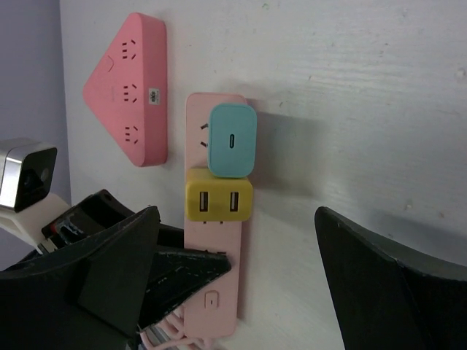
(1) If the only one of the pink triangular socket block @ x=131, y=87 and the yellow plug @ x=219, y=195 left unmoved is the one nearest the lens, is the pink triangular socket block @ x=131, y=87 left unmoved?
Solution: no
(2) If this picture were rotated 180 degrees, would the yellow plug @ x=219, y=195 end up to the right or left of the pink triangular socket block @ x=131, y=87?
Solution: left
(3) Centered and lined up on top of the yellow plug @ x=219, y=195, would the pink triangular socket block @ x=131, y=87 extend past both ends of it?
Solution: yes
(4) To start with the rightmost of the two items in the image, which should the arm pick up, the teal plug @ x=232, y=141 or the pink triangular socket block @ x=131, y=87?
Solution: the teal plug
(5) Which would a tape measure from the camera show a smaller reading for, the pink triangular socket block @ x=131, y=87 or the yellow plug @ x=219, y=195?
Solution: the yellow plug
